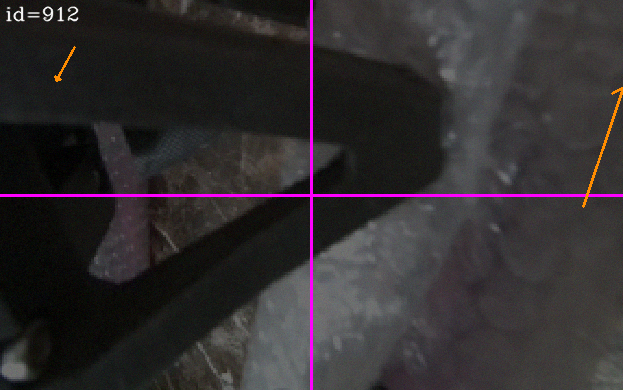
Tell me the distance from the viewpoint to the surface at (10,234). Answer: It's about 5.9cm away.
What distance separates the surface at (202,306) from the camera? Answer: Approximately 7.0cm.
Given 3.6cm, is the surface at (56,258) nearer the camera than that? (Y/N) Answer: N.
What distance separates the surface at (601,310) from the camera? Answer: Approximately 10.6cm.
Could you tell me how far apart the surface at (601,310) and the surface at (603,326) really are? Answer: Around 0.5cm.
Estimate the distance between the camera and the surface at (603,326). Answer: It's about 10.8cm away.
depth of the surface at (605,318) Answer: 10.7cm or so.
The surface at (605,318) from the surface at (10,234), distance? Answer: Close to 12.0cm.
